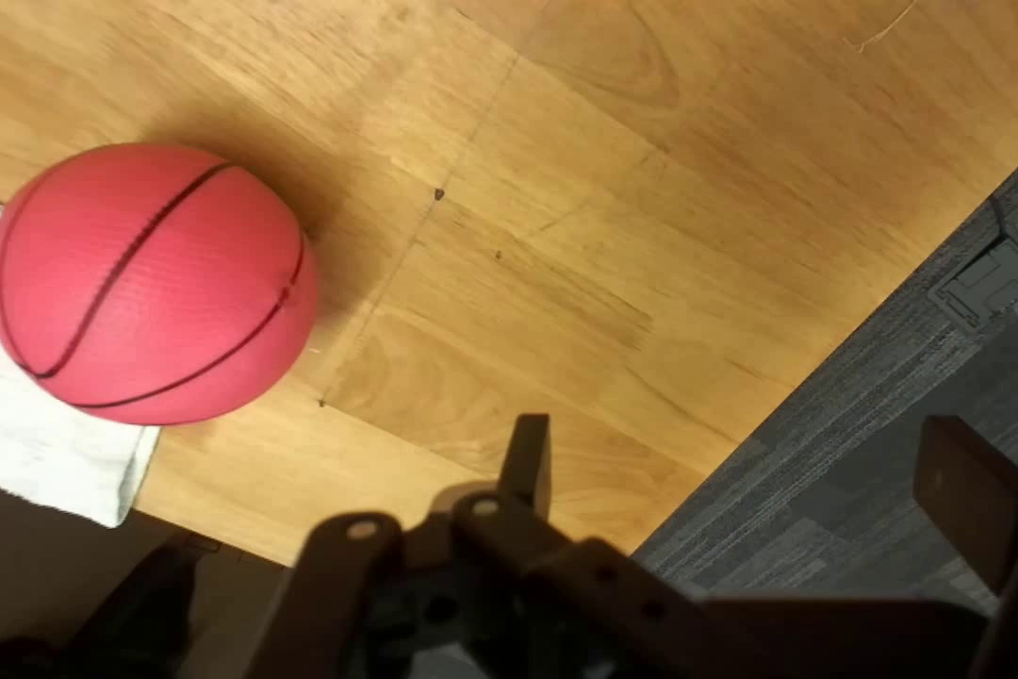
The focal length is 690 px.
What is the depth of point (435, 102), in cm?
31.5
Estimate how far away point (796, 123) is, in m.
0.324
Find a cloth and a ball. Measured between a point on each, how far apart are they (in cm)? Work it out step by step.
Cloth: pixel (66, 454), depth ≈ 40.6 cm
Ball: pixel (156, 282), depth ≈ 24.6 cm
Gap in the image plane ≈ 17.9 cm
Depth gap = 40.6 − 24.6 = 16.0 cm
Total distance = √(gap in the image plane² + depth gap²) = √(17.9² + 16.0²) = 24.0 cm
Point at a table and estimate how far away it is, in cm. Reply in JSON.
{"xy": [584, 236], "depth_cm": 35.2}
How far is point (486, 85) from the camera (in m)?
0.312
